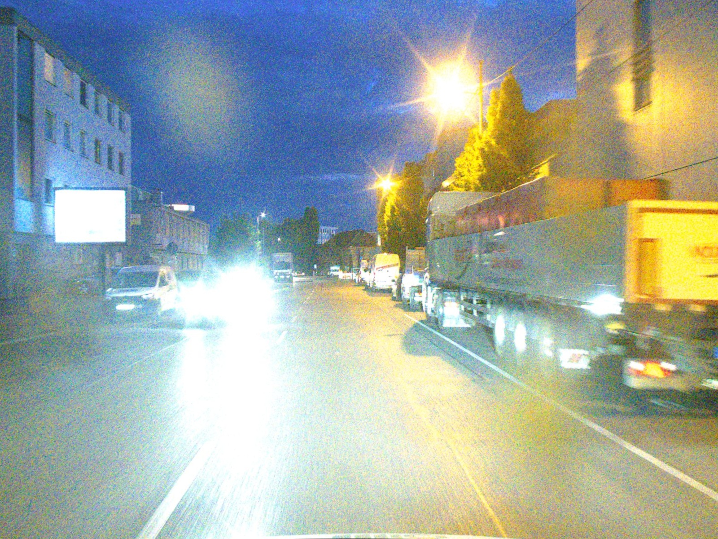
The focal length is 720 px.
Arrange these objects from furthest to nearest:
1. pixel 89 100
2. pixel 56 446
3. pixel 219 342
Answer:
pixel 89 100 > pixel 219 342 > pixel 56 446

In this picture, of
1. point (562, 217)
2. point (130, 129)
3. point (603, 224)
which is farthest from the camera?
point (130, 129)

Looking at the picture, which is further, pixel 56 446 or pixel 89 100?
pixel 89 100

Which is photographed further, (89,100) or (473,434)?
(89,100)

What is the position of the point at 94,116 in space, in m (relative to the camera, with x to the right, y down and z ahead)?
(-16.84, -9.30, 45.94)

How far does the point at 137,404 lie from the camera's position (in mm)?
8214

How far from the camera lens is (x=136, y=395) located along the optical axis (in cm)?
884

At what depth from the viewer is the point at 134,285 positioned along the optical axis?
23769 millimetres

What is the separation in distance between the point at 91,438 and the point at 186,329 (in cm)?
1273

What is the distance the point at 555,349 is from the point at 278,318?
13429 millimetres

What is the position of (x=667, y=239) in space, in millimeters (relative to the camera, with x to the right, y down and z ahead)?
(3040, -279, 7185)

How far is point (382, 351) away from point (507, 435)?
694 centimetres

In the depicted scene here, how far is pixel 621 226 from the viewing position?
7.49 metres

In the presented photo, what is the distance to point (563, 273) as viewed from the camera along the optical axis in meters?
9.34

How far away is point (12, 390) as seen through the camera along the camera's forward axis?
31.3ft

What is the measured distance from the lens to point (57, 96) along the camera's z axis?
130 ft

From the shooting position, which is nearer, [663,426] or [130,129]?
[663,426]

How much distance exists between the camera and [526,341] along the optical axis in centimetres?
1154

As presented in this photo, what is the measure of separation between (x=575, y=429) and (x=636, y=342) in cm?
473

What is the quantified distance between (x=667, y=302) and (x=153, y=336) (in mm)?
12951

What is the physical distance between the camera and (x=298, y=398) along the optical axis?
865cm

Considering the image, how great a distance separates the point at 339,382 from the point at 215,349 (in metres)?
4.85

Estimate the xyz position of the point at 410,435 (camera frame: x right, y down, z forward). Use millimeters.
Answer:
(486, 1480, 6802)
